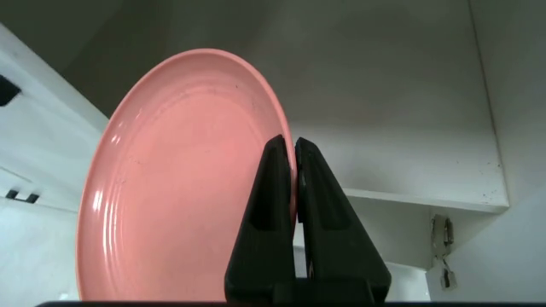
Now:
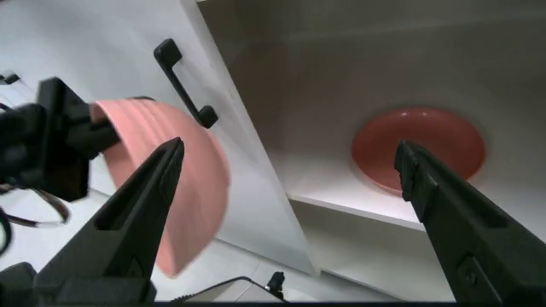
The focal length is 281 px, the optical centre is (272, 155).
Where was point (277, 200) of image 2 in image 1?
hidden
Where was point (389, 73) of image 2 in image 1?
[276, 20]
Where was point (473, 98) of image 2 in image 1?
[357, 42]
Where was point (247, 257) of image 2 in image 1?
hidden
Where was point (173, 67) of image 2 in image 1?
out of view
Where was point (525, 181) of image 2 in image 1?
[399, 128]
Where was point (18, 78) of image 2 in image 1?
out of view
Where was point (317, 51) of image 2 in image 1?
out of view
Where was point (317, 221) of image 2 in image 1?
hidden
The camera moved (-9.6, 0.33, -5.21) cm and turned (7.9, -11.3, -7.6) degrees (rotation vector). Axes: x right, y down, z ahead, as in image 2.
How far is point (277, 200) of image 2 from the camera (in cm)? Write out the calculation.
In image 1: hidden, so can't triangulate
Estimated depth ≈ 42.3 cm
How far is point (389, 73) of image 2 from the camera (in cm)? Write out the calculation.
In image 1: (276, 20)
Lens distortion: small
Corrected for the turn = (276, 20) rotated by (-7.9, 11.3, 7.6) degrees = (346, 67)
Shift in x = 346 - 389 = -43 px
Pixels from centre = 346 - 272 = 74 px
Depth = (focal length × move right - pixels from centre × move ahead) / shift = (281 × (-9.6) - 74 × (-5.21)) / (-43) = (-2697.6 - (-385.54)) / (-43) = -2312.06 / (-43) = 53.8 cm
